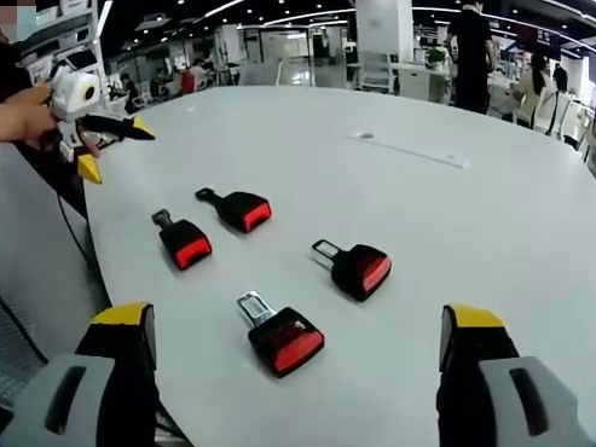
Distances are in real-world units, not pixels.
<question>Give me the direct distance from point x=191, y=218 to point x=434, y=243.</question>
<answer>About 35.6 cm.</answer>
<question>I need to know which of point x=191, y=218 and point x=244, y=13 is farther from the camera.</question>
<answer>Point x=244, y=13.</answer>
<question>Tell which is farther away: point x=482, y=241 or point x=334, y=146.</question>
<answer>Point x=334, y=146.</answer>
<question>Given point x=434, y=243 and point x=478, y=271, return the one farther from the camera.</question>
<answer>Point x=434, y=243.</answer>
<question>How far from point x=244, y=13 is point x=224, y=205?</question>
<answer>About 734.6 cm.</answer>
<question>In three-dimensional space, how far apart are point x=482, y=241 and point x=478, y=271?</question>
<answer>About 6.3 cm.</answer>
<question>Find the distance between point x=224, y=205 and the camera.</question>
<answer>About 35.2 cm.</answer>
